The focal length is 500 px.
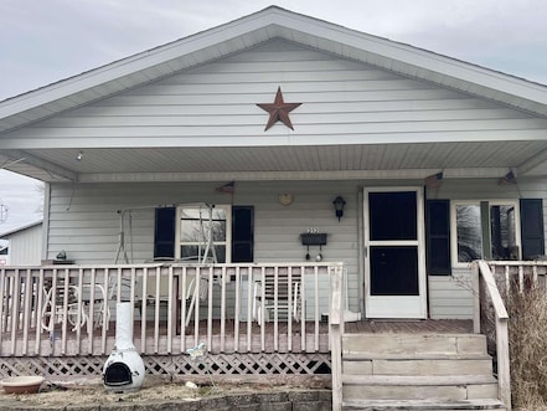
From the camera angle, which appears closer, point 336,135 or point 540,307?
point 540,307

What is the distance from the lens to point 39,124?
5.92 metres

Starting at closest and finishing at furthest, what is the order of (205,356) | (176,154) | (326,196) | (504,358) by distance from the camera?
(504,358) → (205,356) → (176,154) → (326,196)

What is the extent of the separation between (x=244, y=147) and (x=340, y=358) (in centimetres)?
262

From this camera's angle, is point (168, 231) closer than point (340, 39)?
No

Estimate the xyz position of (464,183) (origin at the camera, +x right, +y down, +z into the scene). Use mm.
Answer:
(2822, -332, 7186)

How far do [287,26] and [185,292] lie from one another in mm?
3014

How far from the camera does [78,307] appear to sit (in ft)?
16.8

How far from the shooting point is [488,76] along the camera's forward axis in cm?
507

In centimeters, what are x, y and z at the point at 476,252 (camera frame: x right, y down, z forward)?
(300, 70, 716)

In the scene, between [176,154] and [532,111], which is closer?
[532,111]

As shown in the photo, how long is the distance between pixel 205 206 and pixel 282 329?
8.46 feet

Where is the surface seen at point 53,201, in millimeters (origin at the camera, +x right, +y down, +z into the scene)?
(-3349, -57, 8031)

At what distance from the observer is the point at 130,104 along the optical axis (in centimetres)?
583

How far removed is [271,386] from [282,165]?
3.19 meters

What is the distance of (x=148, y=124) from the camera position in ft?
18.9

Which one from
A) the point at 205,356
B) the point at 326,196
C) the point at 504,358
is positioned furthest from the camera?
the point at 326,196

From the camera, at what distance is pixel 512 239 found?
23.4 feet

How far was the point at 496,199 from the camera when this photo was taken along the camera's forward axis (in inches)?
282

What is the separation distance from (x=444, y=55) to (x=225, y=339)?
371cm

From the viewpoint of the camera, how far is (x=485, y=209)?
7.15m

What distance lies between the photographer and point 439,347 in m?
4.74

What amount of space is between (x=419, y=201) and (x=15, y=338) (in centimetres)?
528
